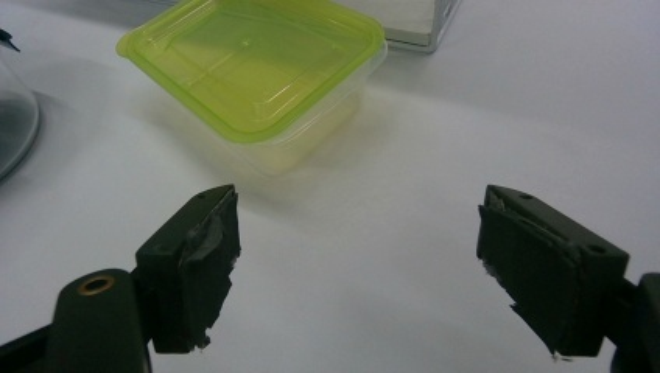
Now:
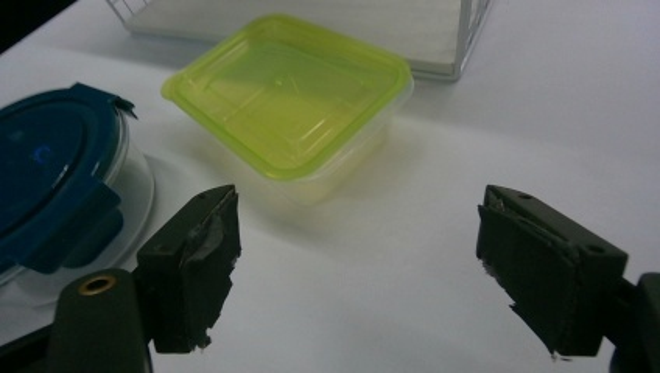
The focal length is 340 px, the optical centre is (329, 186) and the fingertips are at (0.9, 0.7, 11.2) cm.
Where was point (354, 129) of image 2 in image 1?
[321, 94]
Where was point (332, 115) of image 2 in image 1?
[300, 80]
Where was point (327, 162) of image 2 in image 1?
[292, 126]
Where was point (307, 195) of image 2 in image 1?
[272, 163]
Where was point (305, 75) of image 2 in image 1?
[275, 38]
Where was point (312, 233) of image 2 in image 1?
[278, 204]
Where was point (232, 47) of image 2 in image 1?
[197, 5]
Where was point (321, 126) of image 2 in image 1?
[287, 90]
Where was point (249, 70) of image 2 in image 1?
[216, 31]
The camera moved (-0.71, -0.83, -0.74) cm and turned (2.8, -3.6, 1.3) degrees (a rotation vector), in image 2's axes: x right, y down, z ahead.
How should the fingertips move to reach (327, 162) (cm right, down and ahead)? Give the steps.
Same point in image 1: (292, 126)
Lens distortion: small
Corrected for the turn = (292, 126) rotated by (-2.8, 3.6, -1.3) degrees = (313, 144)
Disparity in y = 144 − 162 = -18 px
Pixels from centre = 144 − 186 = -42 px
Depth = (focal length × move down − pixels from centre × move ahead) ÷ disparity = (340 × (-0.83) − (-42) × (-0.74)) ÷ (-18) = (-282.2 − 31.08) ÷ (-18) = -313.28 ÷ (-18) = 17.4 cm
Right of the camera = (x − centre x) × depth ÷ focal length = (327 − 329) × 17.4 ÷ 340 = -0.1 cm
Down from the camera = (y − centre y) × depth ÷ focal length = (162 − 186) × 17.4 ÷ 340 = -1.2 cm
Offset = (right, down, depth) − fingertips = (-0.1, -1.2, 17.4) − (0.9, 0.7, 11.2) = (-1.0, -1.9, 6.2) cm
Is that point where the fingertips would close? no
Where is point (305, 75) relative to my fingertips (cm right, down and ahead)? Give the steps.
Same point in image 1: (275, 38)
Lens distortion: small
Corrected for the turn = (275, 38) rotated by (-2.8, 3.6, -1.3) degrees = (294, 59)
Disparity in y = 59 − 75 = -16 px
Pixels from centre = 59 − 186 = -127 px
Depth = (focal length × move down − pixels from centre × move ahead) ÷ disparity = (340 × (-0.83) − (-127) × (-0.74)) ÷ (-16) = (-282.2 − 93.98) ÷ (-16) = -376.18 ÷ (-16) = 23.5 cm
Right of the camera = (x − centre x) × depth ÷ focal length = (305 − 329) × 23.5 ÷ 340 = -1.7 cm
Down from the camera = (y − centre y) × depth ÷ focal length = (75 − 186) × 23.5 ÷ 340 = -7.7 cm
Offset = (right, down, depth) − fingertips = (-1.7, -7.7, 23.5) − (0.9, 0.7, 11.2) = (-2.6, -8.4, 12.3) cm
Is that point where the fingertips would close? no
